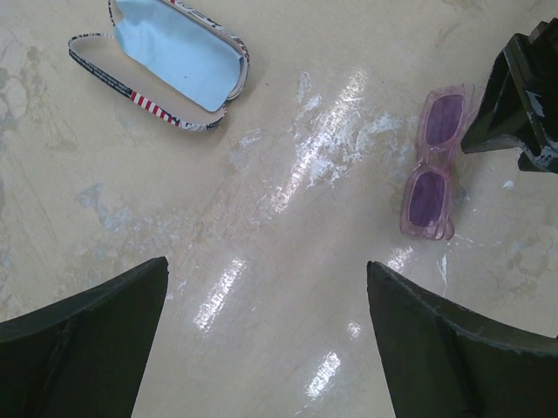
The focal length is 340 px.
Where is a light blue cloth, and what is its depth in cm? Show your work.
Position in the image: (158, 37)
Opposite edges: (155, 73), (192, 20)
Span in the image = sqrt((192 - 155)**2 + (73 - 20)**2) = 65 px
Real span ~ 6.3 cm
Distance = focal length * real span / span in the image = 340 * 6.3 / 65 = 33.0 cm
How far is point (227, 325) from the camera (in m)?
0.330
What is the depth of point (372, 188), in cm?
32.9
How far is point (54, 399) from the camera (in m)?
0.074
